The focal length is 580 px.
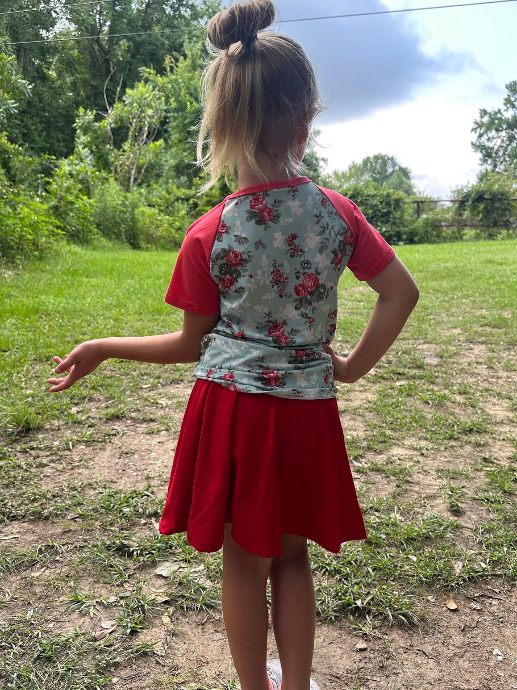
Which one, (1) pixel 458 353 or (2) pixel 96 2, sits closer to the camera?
(1) pixel 458 353

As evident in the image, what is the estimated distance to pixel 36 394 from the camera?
11.1 feet

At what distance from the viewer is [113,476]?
2.57 meters

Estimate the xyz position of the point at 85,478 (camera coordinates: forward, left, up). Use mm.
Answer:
(2547, 754, -585)

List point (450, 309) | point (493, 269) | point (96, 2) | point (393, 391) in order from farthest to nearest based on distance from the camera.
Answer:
point (96, 2)
point (493, 269)
point (450, 309)
point (393, 391)

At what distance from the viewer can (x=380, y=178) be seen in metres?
67.0

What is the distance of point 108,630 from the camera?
5.51 ft

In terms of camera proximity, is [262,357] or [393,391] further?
[393,391]

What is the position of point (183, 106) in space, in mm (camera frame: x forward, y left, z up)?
(17927, 2322, 7394)

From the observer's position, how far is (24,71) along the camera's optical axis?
24729 mm

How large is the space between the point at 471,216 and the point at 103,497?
17364 millimetres

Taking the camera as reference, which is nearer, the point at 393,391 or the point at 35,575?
the point at 35,575

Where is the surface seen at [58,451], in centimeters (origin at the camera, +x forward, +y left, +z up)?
(280, 96, -51)

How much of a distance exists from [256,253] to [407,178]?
229ft

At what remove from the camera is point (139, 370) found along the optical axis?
13.1 feet

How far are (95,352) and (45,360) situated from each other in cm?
297

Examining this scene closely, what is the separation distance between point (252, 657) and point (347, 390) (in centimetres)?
266

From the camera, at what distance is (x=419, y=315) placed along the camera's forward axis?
5990mm

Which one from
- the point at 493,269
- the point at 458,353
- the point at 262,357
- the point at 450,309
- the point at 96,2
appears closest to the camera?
the point at 262,357

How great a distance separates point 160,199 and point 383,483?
41.0 ft

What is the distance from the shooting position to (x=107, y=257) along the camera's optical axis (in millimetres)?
8776

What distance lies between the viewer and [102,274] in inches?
290

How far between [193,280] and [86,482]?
5.53 feet
